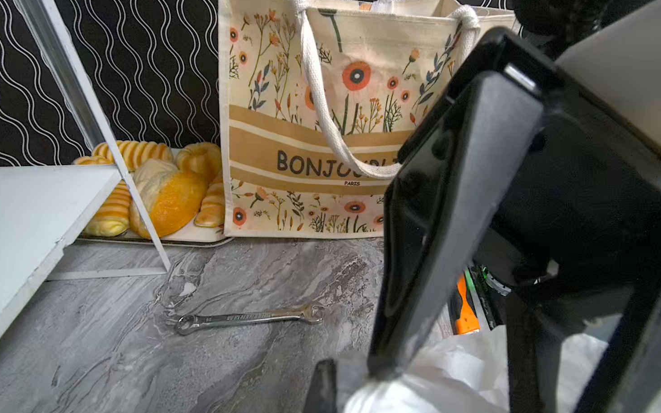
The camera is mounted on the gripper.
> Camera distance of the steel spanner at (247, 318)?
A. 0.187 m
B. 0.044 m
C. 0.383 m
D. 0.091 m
C. 0.383 m
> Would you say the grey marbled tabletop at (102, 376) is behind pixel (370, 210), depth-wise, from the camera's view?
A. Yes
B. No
B. No
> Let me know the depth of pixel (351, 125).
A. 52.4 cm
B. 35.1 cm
B. 35.1 cm
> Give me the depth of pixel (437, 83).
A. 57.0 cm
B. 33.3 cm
B. 33.3 cm
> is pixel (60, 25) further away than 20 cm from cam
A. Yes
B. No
A. Yes
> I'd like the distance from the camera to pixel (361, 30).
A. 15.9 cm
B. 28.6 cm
B. 28.6 cm
